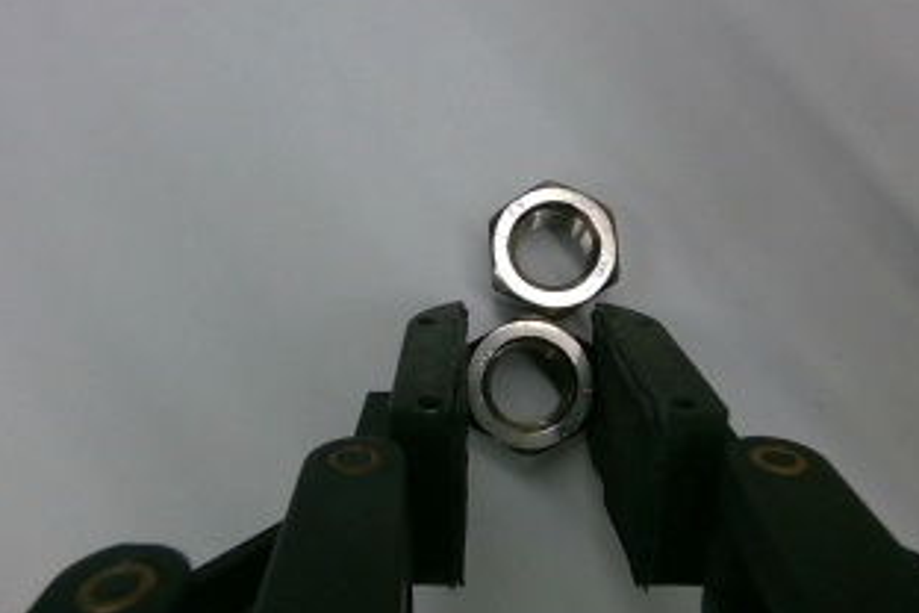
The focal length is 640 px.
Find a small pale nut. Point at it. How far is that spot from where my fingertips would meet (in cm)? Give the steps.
Where the fingertips would meet: pixel (526, 355), depth ≈ 11.2 cm
Small pale nut: pixel (558, 207), depth ≈ 11.0 cm
Forward = object depth - fingertip depth = 11.0 - 11.2 = -0.2 cm
Right of the fingertips ≈ 0.5 cm
Down from the fingertips ≈ -2.6 cm
Total distance = √(forward² + right² + down²) = √((-0.2)² + 0.5² + (-2.6)²) = 2.7 cm
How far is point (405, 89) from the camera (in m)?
0.122
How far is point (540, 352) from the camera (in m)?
0.093
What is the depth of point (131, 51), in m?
0.126
